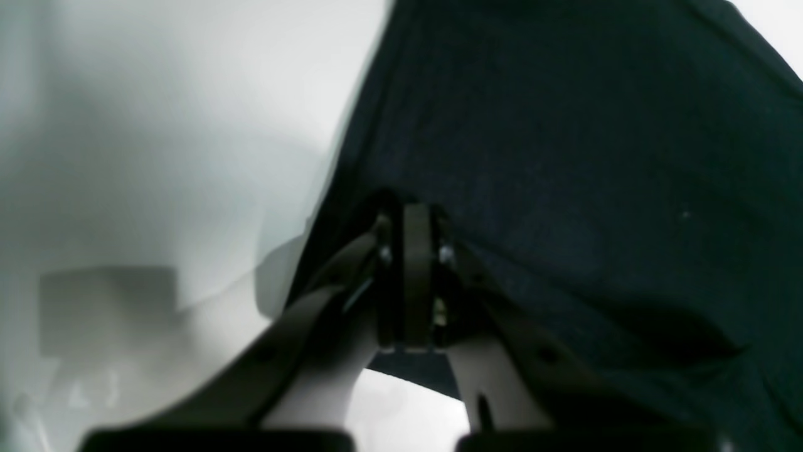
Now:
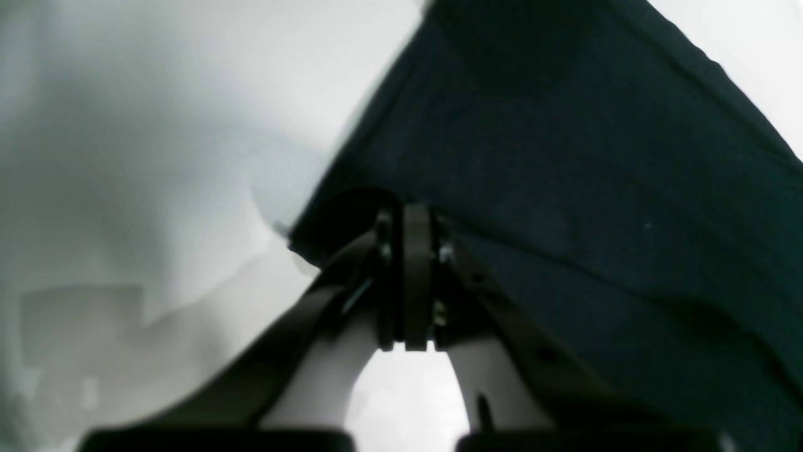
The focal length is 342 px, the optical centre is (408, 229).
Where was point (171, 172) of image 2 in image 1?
[69, 135]
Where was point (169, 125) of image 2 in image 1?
[59, 78]
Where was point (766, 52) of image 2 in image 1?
out of view
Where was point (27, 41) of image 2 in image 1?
out of view
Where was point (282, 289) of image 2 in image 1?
[221, 262]
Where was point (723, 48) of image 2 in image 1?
out of view
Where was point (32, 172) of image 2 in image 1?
out of view
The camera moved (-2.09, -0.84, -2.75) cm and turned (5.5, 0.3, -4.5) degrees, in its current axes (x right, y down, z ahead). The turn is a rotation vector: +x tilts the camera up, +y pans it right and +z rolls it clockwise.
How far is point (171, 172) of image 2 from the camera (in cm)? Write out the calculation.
In image 1: (69, 135)
Lens distortion: small
With the camera's turn undone = (69, 135) rotated by (-5.5, -0.3, 4.5) degrees = (81, 143)
Disparity in x = 81 - 171 = -90 px
Pixels from centre = 81 - 408 = -327 px
Depth = (focal length · move right - pixels from centre · move ahead) / disparity = (342 · (-2.09) - (-327) · (-2.75)) / (-90) = (-714.78 - 899.25) / (-90) = -1614.03 / (-90) = 17.9 cm
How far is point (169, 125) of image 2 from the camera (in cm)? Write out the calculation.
In image 1: (59, 78)
Lens distortion: too large to triangulate
Depth by eye ≈ 17.4 cm
